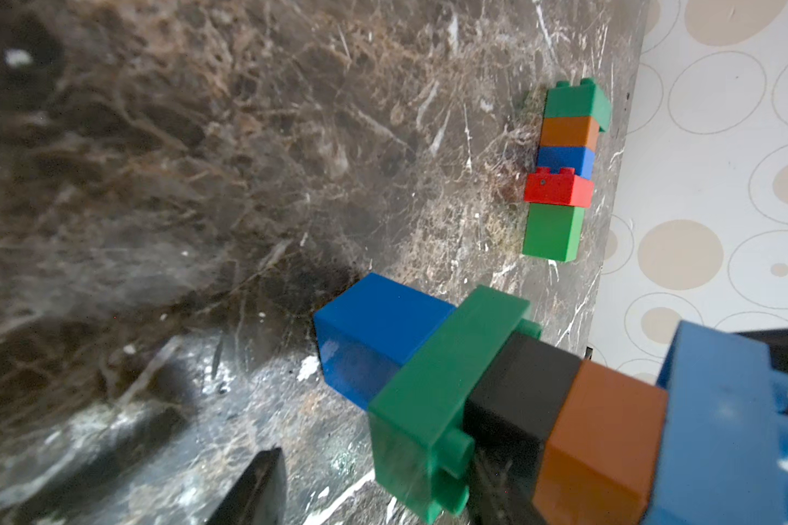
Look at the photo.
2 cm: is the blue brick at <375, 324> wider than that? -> Yes
